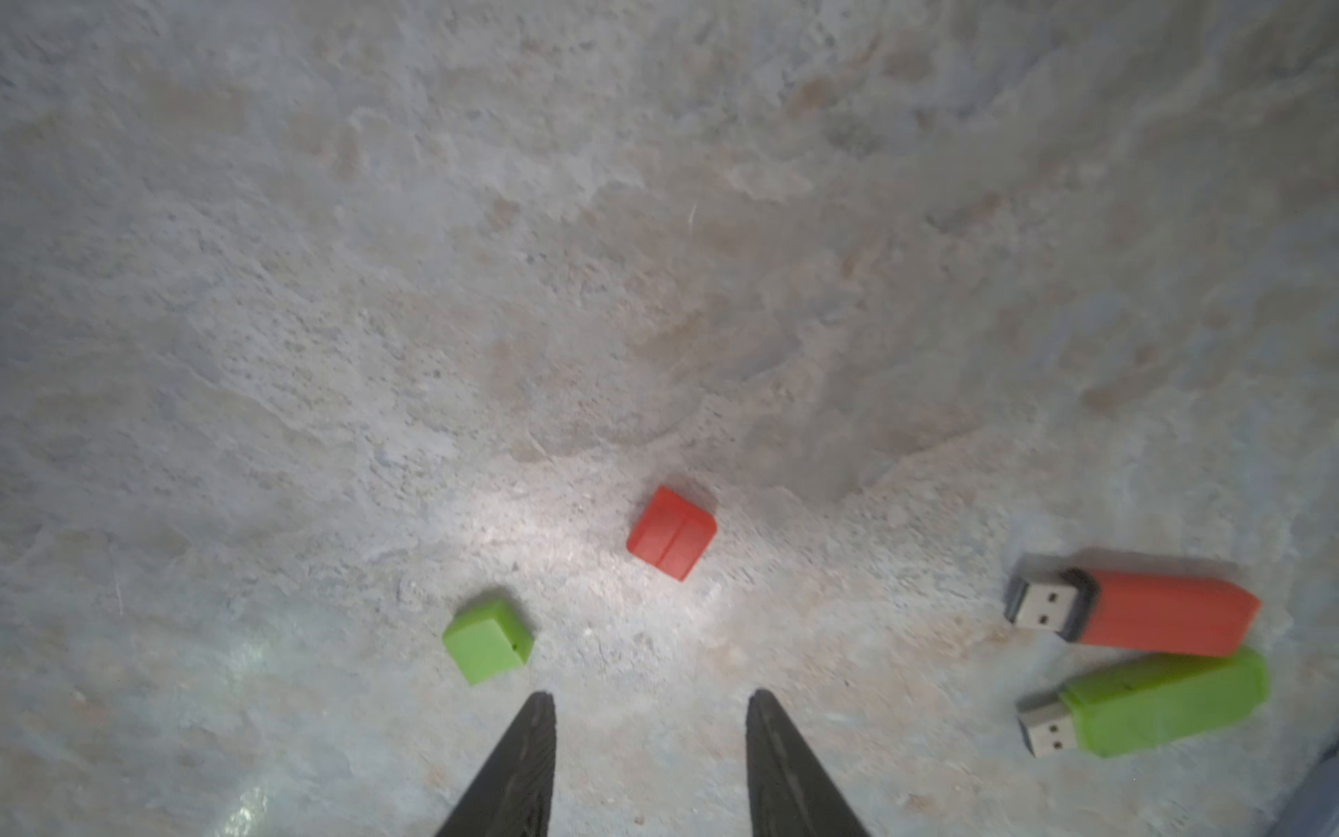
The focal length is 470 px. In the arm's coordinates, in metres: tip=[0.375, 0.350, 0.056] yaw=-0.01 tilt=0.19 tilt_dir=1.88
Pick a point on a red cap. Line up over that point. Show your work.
Red cap: at (671, 531)
Going straight down, the gripper lands at: (661, 601)
Error right in the picture ≈ 0.003 m
Error up in the picture ≈ 0.024 m
Picture right, in the arm's axes = (cos(yaw), sin(yaw)) = (cos(-0.01), sin(-0.01)) = (1.000, -0.010)
Picture up, in the arm's axes = (-sin(yaw), cos(yaw)) = (0.010, 1.000)
Move = error right * picture right + error up * picture up = 0.003 * (1.000, -0.010) + 0.024 * (0.010, 1.000) = (0.003, 0.024) m
Target = tip + move = (0.375, 0.350) + (0.003, 0.024) = (0.378, 0.374) m
Distance to move = sqrt(0.003^2 + 0.024^2) = 0.024 m
Lined up before moving (within 0.02 m)? 0.024 >= 0.02, so no
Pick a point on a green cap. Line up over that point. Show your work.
Green cap: at (486, 643)
Going straight down, the gripper lands at: (661, 601)
Error right in the picture ≈ -0.047 m
Error up in the picture ≈ -0.009 m
Picture right, in the arm's axes = (cos(yaw), sin(yaw)) = (cos(-0.01), sin(-0.01)) = (1.000, -0.010)
Picture up, in the arm's axes = (-sin(yaw), cos(yaw)) = (0.010, 1.000)
Move = error right * picture right + error up * picture up = -0.047 * (1.000, -0.010) + (-0.009) * (0.010, 1.000) = (-0.047, -0.009) m
Target = tip + move = (0.375, 0.350) + (-0.047, -0.009) = (0.328, 0.341) m
Distance to move = sqrt((-0.047)^2 + (-0.009)^2) = 0.048 m
Lined up before moving (within 0.02 m)? 0.048 >= 0.02, so no
